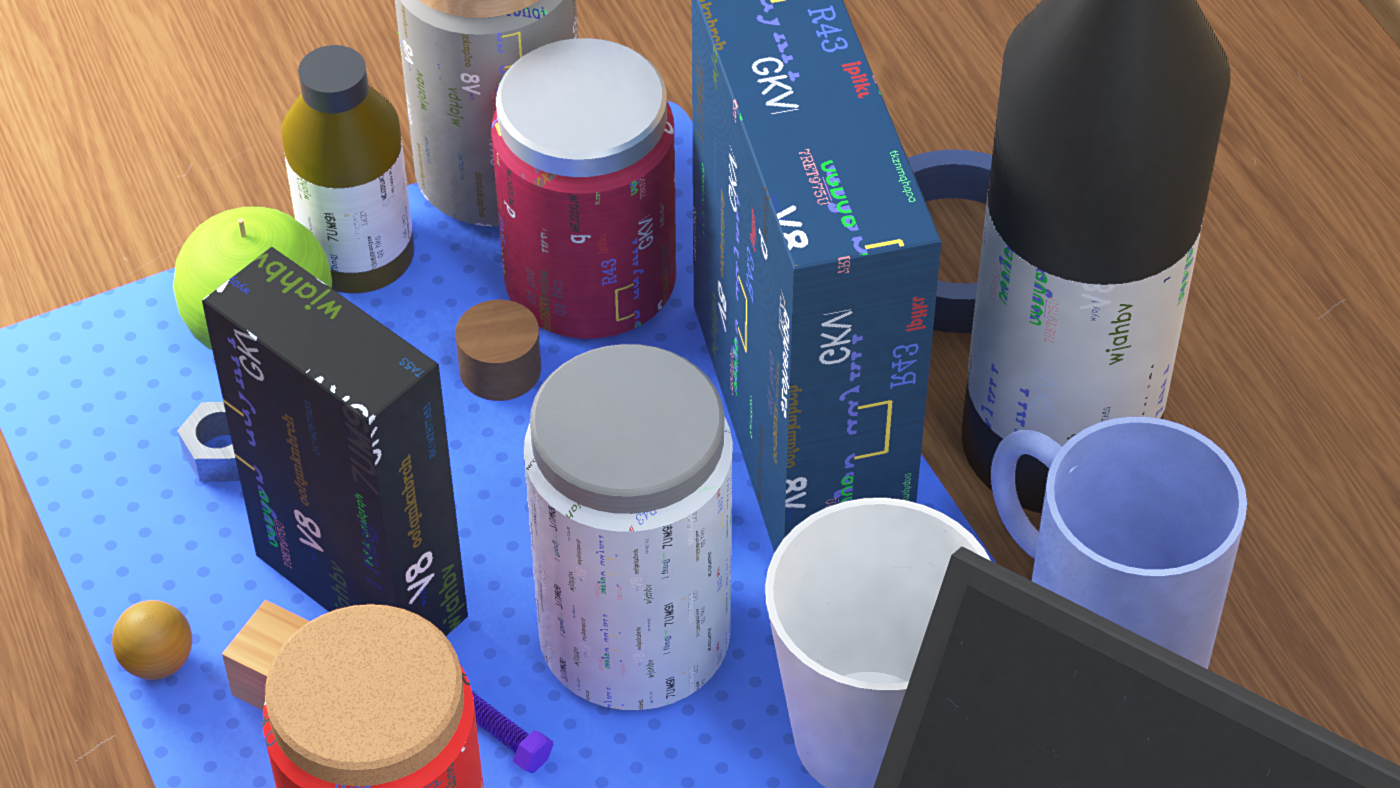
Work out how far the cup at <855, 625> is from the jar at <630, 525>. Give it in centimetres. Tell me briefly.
Around 13.7 centimetres, point to point.
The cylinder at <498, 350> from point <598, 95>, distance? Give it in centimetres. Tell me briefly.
About 12.5 centimetres apart.
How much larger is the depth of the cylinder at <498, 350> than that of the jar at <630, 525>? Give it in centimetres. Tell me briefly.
About 19.4 centimetres further away.
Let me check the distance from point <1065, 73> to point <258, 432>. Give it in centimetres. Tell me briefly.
It comes to 35.4 centimetres.
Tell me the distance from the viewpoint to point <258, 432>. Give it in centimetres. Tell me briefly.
Roughly 114.2 centimetres.
